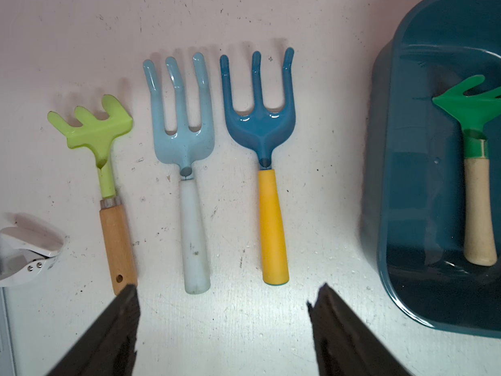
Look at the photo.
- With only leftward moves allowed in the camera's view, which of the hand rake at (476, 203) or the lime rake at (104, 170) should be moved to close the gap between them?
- The hand rake
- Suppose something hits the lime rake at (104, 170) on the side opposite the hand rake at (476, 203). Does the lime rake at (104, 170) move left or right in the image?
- Right
